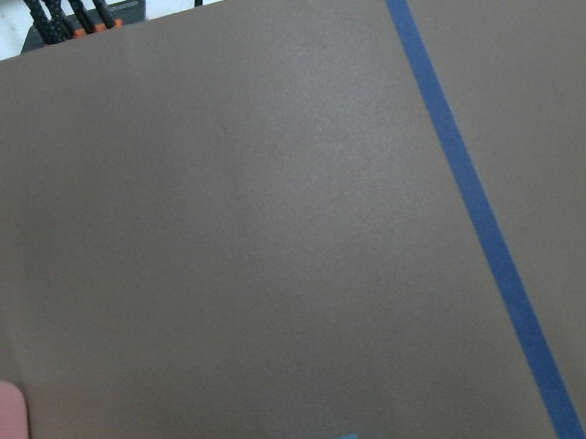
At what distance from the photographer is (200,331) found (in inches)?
7.61

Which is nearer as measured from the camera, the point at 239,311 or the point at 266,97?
the point at 239,311

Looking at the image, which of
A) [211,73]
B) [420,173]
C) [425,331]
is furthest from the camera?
[211,73]

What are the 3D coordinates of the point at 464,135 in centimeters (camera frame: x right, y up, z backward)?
(7.9, 3.9, -21.1)

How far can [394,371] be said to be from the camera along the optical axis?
182 mm

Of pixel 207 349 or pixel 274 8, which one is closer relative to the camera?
pixel 207 349

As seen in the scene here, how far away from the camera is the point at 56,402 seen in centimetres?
18.9

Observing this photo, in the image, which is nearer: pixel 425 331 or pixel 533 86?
pixel 425 331

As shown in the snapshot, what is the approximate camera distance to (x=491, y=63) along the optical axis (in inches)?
8.69

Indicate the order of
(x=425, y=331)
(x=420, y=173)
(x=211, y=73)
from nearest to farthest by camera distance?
(x=425, y=331) → (x=420, y=173) → (x=211, y=73)

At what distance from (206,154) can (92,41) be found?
0.307 ft

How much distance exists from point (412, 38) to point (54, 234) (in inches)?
7.69

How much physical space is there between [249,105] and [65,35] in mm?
151

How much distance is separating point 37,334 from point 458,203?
0.622ft

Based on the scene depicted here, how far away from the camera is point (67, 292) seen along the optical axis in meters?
0.203

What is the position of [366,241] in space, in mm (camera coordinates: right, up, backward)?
(32, -10, -199)

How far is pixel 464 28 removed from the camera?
0.748 ft

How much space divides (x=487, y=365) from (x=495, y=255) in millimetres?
45

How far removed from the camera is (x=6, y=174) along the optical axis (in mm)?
223

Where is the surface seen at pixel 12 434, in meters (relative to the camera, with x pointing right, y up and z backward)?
(-0.106, -0.082, -0.177)

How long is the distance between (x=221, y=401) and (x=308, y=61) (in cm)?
16.2

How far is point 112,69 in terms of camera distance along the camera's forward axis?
0.237 m

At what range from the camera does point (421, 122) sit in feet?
0.703
